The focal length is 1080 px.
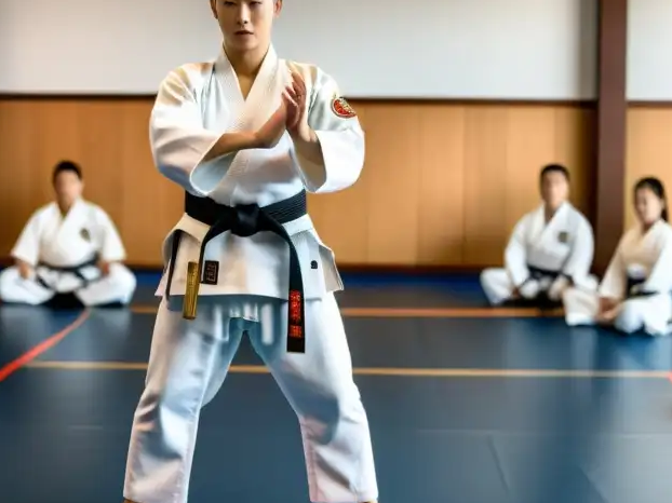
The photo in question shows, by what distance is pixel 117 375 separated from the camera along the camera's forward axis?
5.32 meters

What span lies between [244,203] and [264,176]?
0.37 ft

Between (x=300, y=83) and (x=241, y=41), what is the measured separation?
1.25 ft

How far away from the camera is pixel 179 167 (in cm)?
277

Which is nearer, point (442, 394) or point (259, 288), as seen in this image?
point (259, 288)

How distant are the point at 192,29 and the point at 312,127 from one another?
6.63m

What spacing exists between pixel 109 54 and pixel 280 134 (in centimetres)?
707

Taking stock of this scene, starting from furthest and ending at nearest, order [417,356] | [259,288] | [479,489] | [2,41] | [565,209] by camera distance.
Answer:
[2,41] → [565,209] → [417,356] → [479,489] → [259,288]

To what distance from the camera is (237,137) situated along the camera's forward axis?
2.71 meters

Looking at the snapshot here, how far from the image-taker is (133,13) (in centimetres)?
929

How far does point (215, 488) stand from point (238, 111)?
53.9 inches

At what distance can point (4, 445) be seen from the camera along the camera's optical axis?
4.08 meters

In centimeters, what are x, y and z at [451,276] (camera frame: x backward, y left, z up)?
(-941, -100, -22)

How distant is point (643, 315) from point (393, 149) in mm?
3400

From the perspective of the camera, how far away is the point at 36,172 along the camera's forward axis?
30.9ft

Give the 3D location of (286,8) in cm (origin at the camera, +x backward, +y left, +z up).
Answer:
(-933, 43, 212)

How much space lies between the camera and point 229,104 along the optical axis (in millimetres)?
2989

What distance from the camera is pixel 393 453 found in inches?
160

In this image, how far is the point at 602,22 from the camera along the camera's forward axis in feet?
29.6

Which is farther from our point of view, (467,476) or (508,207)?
(508,207)

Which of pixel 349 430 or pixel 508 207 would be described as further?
pixel 508 207

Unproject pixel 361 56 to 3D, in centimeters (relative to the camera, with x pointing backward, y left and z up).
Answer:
(-935, -22, 170)

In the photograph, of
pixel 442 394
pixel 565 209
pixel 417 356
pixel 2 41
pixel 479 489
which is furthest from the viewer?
pixel 2 41
